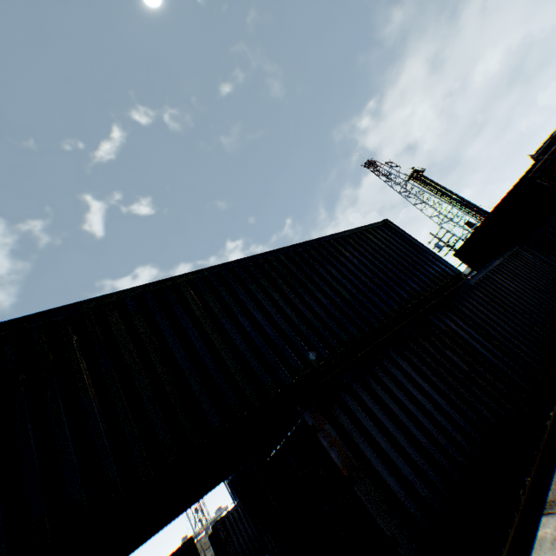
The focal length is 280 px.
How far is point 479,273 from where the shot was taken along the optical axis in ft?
27.7

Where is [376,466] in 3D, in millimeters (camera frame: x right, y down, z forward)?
(1325, 2538, 3734)

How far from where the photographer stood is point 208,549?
120 feet

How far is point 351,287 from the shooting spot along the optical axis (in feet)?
20.5

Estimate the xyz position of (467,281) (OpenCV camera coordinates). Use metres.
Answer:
(5.38, 0.11, 7.88)

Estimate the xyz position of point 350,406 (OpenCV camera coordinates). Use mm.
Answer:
(1113, 1966, 4266)

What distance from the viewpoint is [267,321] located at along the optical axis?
495cm

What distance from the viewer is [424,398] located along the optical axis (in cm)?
471

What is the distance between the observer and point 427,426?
14.3ft

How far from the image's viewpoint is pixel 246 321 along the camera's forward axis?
4848 mm

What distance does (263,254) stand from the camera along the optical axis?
6.27 meters

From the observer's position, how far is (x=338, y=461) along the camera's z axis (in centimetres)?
361

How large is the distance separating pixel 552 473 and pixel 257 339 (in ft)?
16.3

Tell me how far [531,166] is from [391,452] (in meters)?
21.6
